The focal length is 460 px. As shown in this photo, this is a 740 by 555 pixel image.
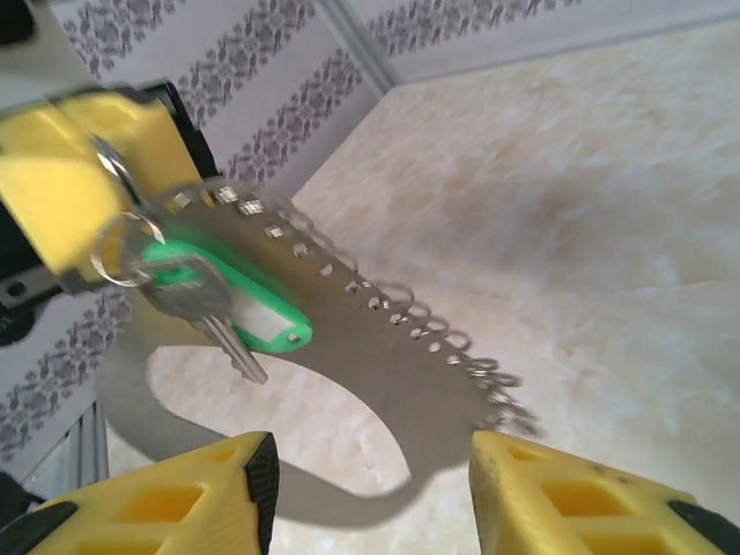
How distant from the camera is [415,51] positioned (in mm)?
737

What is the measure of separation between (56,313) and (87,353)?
76mm

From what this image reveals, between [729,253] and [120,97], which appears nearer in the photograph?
[120,97]

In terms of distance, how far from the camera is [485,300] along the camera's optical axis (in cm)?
35.0

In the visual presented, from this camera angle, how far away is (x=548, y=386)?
0.898 ft

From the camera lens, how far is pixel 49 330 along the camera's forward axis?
661 mm

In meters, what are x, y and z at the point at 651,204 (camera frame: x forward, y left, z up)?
(0.312, -0.195, 0.054)

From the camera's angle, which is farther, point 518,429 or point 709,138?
point 709,138

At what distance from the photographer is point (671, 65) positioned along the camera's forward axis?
1.279 feet

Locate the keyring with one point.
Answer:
(382,347)

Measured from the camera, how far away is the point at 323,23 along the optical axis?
0.77 m

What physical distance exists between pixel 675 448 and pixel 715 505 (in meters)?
0.03

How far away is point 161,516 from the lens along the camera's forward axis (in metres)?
0.07

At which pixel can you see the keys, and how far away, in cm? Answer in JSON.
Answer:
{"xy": [226, 306], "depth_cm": 12.3}

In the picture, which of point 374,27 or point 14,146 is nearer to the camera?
point 14,146

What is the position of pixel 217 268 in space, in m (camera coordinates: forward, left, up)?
(0.118, 0.039, 0.003)

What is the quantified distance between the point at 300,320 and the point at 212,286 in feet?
0.08

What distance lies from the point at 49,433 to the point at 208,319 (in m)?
0.76

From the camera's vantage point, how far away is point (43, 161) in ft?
0.36
